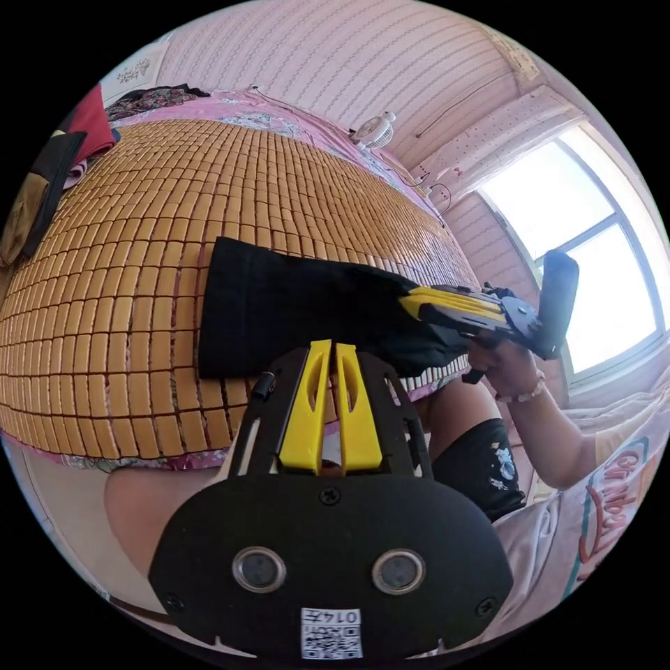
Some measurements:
Of the pair the point at (x=491, y=241) and the point at (x=472, y=418), the one farther out is the point at (x=491, y=241).
Of the pair the point at (x=299, y=427) and the point at (x=339, y=185), the one farther out is the point at (x=339, y=185).
Of the pair the point at (x=481, y=408) and the point at (x=421, y=252), the one farther out is the point at (x=421, y=252).
The point at (x=479, y=329) appears at a camera distance of 16.2 centimeters.
The point at (x=481, y=408) lies at a distance from the point at (x=299, y=427) of about 45.5 centimeters.
